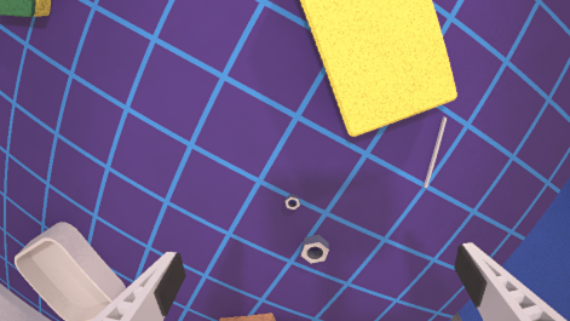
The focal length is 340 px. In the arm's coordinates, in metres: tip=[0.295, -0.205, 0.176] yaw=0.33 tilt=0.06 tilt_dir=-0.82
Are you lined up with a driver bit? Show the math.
Driver bit: pixel (435, 152)
Spot straight below the gripper: (312, 145)
Offset right in the image ≈ 0.089 m
Offset up in the image ≈ -0.009 m
Image right, in the arm's axes = (cos(yaw), sin(yaw)) = (cos(0.33), sin(0.33)) = (0.946, 0.324)
Image up, in the arm's axes = (-sin(yaw), cos(yaw)) = (-0.324, 0.946)
Move = offset right × image right + offset up × image up = 0.089 × (0.946, 0.324) + (-0.009) × (-0.324, 0.946) = (0.087, 0.020) m
New position = tip + move = (0.295, -0.205) + (0.087, 0.020) = (0.382, -0.185) m
Length of the move = √(0.087² + 0.020²) = 0.089 m
Lined up (within 0.02 m)? 0.089 ≥ 0.02, so no
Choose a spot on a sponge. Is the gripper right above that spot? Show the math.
Sponge: pixel (374, 27)
Spot straight below the gripper: (312, 145)
Offset right in the image ≈ 0.037 m
Offset up in the image ≈ 0.079 m
Image right, in the arm's axes = (cos(yaw), sin(yaw)) = (cos(0.33), sin(0.33)) = (0.946, 0.324)
Image up, in the arm's axes = (-sin(yaw), cos(yaw)) = (-0.324, 0.946)
Move = offset right × image right + offset up × image up = 0.037 × (0.946, 0.324) + 0.079 × (-0.324, 0.946) = (0.009, 0.087) m
New position = tip + move = (0.295, -0.205) + (0.009, 0.087) = (0.304, -0.118) m
Length of the move = √(0.009² + 0.087²) = 0.087 m
Lined up (within 0.02 m)? 0.087 ≥ 0.02, so no
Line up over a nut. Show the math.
Nut: pixel (292, 205)
Spot straight below the gripper: (312, 145)
Offset right in the image ≈ -0.016 m
Offset up in the image ≈ -0.045 m
Image right, in the arm's axes = (cos(yaw), sin(yaw)) = (cos(0.33), sin(0.33)) = (0.946, 0.324)
Image up, in the arm's axes = (-sin(yaw), cos(yaw)) = (-0.324, 0.946)
Move = offset right × image right + offset up × image up = -0.016 × (0.946, 0.324) + (-0.045) × (-0.324, 0.946) = (-0.001, -0.048) m
New position = tip + move = (0.295, -0.205) + (-0.001, -0.048) = (0.294, -0.253) m
Length of the move = √((-0.001)² + (-0.048)²) = 0.048 m
Lined up before moving (within 0.02 m)? 0.048 ≥ 0.02, so no
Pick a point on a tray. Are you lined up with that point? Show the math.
Tray: pixel (66, 276)
Spot straight below the gripper: (312, 145)
Offset right in the image ≈ -0.263 m
Offset up in the image ≈ -0.142 m
Image right, in the arm's axes = (cos(yaw), sin(yaw)) = (cos(0.33), sin(0.33)) = (0.946, 0.324)
Image up, in the arm's axes = (-sin(yaw), cos(yaw)) = (-0.324, 0.946)
Move = offset right × image right + offset up × image up = -0.263 × (0.946, 0.324) + (-0.142) × (-0.324, 0.946) = (-0.203, -0.220) m
New position = tip + move = (0.295, -0.205) + (-0.203, -0.220) = (0.092, -0.425) m
Length of the move = √((-0.203)² + (-0.220)²) = 0.299 m
Lined up (within 0.02 m)? 0.299 ≥ 0.02, so no
